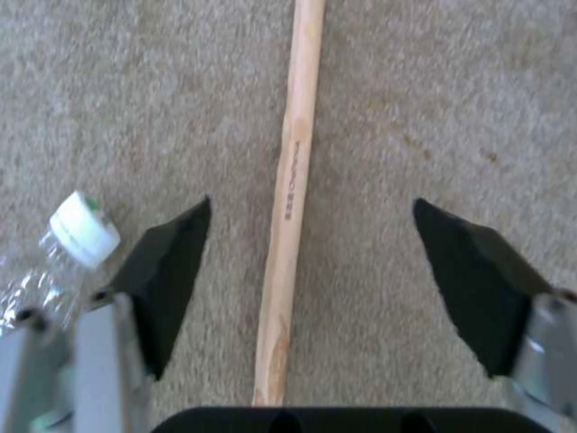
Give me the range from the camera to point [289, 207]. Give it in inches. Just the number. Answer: 7
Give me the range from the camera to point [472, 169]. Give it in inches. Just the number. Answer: 7
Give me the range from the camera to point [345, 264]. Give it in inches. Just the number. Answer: 7
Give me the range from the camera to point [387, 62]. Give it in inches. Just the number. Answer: 8
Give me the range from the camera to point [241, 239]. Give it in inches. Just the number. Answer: 7
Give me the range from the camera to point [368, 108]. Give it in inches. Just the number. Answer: 7
